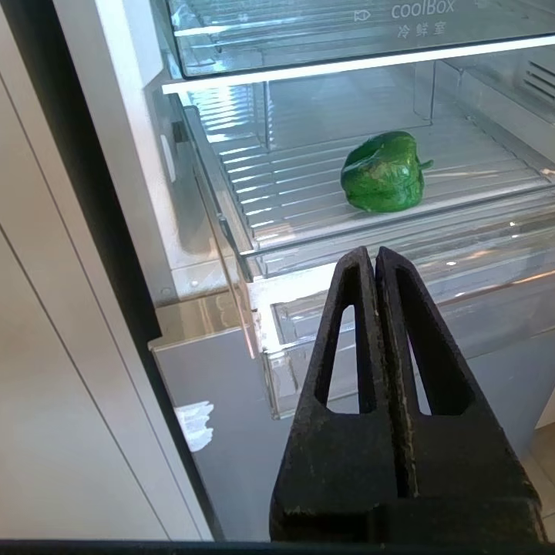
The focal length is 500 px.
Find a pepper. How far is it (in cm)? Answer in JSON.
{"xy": [382, 173], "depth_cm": 49.9}
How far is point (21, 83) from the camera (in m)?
0.37
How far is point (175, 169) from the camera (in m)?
0.46
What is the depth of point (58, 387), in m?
0.56
